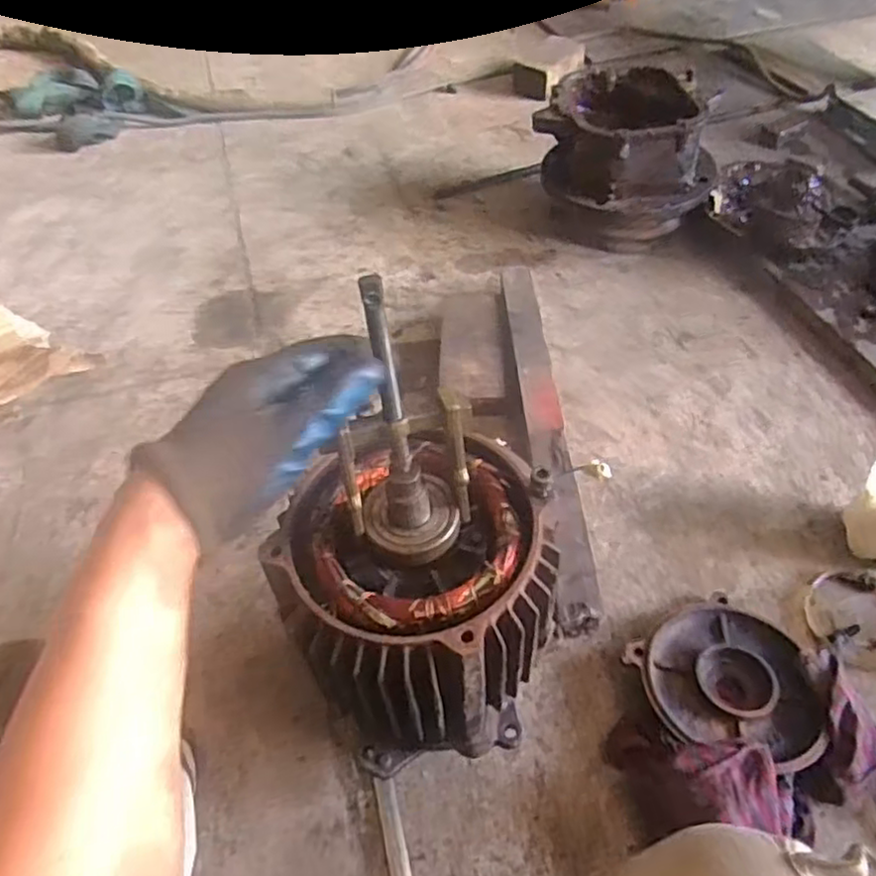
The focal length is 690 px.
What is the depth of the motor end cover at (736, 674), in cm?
71.5
